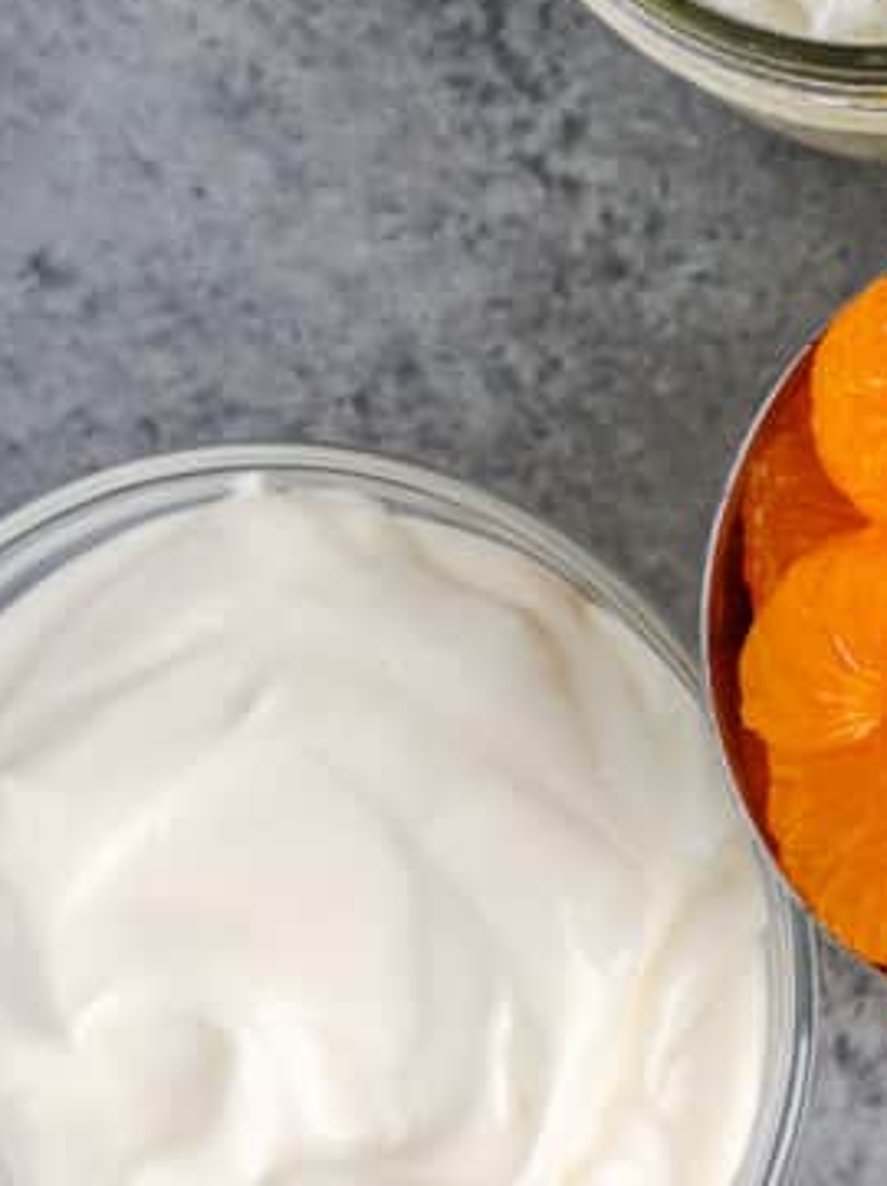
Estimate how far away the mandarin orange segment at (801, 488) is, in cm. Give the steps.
Endpoints: (807, 394), (754, 608)
True size ≈ 2.1 cm
Size in pixels = √((807 - 754)² + (608 - 394)²) = 220 px
Focal length ≈ 6670 px
Distance = focal length · true size / size in pixels = 6670 · 2.1 / 220 = 63.7 cm
